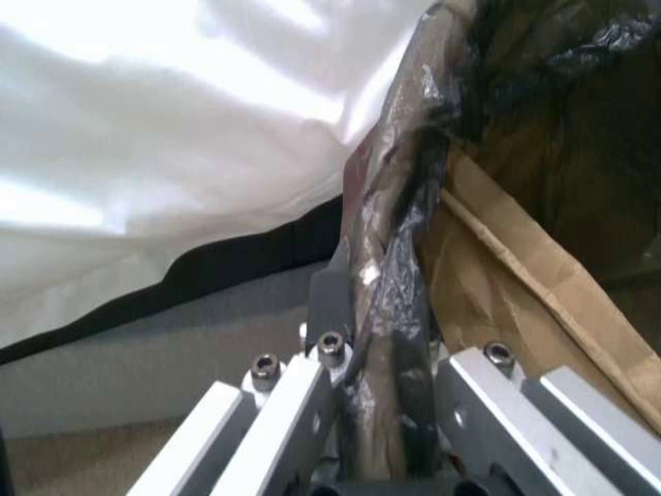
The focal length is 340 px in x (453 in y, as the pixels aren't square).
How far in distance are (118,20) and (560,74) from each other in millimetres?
225

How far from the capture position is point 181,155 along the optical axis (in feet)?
0.732

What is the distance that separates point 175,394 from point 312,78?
0.397 m

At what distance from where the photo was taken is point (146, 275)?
0.301m

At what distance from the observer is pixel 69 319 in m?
0.299

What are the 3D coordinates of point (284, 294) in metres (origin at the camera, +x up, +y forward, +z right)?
(-0.042, 0.408, -0.056)

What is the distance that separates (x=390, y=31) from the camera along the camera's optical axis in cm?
22.3

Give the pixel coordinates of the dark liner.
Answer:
(403,226)

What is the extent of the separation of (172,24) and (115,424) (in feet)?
1.570

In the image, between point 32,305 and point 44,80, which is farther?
point 32,305

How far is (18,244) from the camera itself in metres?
0.221

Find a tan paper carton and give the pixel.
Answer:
(523, 290)

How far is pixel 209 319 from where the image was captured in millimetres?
401

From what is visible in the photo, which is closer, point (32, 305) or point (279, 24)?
point (279, 24)

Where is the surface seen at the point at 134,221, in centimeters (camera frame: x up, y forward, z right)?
(1.4, 24.0, -14.0)

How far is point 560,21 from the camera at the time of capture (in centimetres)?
15.2

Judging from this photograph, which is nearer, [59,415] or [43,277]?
[43,277]

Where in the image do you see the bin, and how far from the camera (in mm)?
(585, 138), 200 mm

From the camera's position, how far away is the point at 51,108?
18.5 cm

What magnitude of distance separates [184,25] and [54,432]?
529 mm
